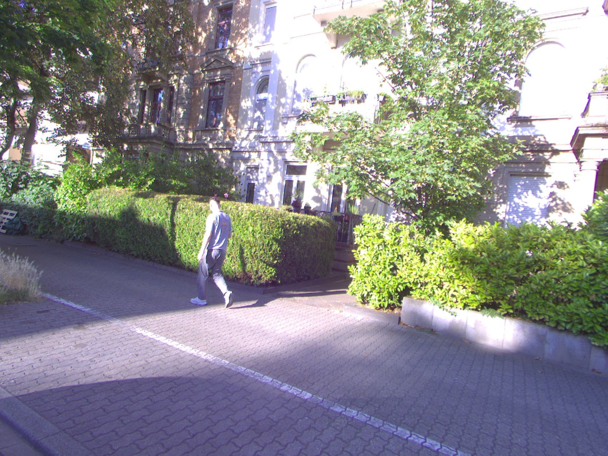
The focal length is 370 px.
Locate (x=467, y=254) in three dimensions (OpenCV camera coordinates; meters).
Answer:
(2.45, 0.39, 5.67)

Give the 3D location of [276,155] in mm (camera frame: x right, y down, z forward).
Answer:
(-1116, -2775, 14976)

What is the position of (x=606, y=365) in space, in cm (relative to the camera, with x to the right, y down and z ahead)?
(393, 172, 495)

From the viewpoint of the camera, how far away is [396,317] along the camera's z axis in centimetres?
628

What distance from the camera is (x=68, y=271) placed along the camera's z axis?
25.1ft

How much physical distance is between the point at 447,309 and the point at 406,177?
2.19m

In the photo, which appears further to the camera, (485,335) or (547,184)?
(547,184)

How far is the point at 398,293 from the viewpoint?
6790 mm

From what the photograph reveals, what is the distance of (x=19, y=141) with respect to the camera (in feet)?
57.0

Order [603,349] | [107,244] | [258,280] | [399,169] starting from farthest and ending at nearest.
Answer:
[107,244] → [258,280] → [399,169] → [603,349]

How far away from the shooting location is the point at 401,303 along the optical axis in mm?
6814

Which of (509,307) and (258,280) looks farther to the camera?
(258,280)

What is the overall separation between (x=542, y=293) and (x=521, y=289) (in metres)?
1.15

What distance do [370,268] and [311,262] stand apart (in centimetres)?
262

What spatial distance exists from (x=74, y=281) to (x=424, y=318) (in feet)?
20.8

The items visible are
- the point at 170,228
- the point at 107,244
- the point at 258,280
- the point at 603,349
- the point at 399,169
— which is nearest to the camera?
the point at 603,349

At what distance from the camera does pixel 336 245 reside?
11208mm

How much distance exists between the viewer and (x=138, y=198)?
935 centimetres

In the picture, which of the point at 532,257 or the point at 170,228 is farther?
the point at 170,228

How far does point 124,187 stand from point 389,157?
30.7ft

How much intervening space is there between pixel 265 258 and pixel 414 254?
292 cm

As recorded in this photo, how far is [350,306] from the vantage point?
22.0ft

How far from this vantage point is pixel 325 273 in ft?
33.1
